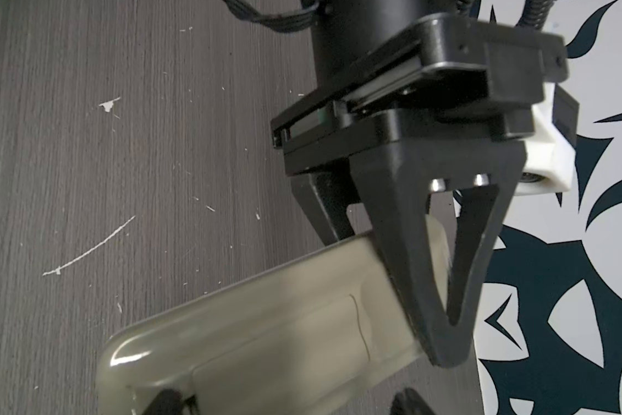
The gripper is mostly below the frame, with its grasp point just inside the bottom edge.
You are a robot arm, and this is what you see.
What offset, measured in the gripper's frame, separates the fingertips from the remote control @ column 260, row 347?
left by 0.007 m, up by 0.003 m, forward by 0.016 m
